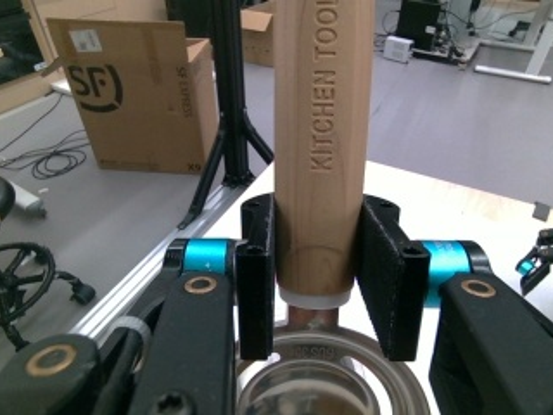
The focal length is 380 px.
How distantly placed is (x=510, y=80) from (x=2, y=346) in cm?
321.4

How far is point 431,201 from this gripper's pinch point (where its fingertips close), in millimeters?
557

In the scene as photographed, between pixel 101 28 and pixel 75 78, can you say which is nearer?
pixel 101 28

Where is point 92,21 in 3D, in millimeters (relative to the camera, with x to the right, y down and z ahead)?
(-659, -665, 1340)

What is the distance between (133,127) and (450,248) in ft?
5.591

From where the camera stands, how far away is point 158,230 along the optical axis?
146.3cm

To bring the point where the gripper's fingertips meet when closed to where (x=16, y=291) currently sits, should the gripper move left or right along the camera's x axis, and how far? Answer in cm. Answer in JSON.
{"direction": "left", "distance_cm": 80.0}

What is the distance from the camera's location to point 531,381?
45 millimetres

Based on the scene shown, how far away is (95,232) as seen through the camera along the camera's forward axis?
4.773 ft

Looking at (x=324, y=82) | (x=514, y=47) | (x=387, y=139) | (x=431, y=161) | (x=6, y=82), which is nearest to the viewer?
(x=324, y=82)

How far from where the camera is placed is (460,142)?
197.3cm

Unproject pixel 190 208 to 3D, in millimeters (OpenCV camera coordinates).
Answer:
(-339, 4, 1493)

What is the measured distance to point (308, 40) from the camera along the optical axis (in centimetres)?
8.1

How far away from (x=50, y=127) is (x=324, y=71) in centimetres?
241.7

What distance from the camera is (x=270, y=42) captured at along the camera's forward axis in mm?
2725

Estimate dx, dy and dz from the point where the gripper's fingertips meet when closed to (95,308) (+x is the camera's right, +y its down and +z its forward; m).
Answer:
(-0.573, 0.308, 1.055)

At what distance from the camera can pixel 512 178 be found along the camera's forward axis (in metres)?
1.733

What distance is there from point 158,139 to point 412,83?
1.819 metres

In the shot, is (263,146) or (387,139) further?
(387,139)

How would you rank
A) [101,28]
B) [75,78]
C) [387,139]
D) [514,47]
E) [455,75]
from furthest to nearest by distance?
[514,47] → [455,75] → [387,139] → [75,78] → [101,28]

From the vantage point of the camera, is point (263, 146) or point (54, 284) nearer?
point (54, 284)

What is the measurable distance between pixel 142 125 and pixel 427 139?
4.721 feet

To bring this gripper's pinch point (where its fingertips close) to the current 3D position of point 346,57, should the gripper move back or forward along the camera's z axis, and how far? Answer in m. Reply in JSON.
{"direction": "back", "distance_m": 0.033}

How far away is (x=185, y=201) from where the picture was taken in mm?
1601

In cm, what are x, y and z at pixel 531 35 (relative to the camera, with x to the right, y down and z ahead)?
(220.1, -148.5, 319.0)

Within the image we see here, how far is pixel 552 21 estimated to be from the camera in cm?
242.5

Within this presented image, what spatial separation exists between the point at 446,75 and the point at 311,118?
10.046 feet
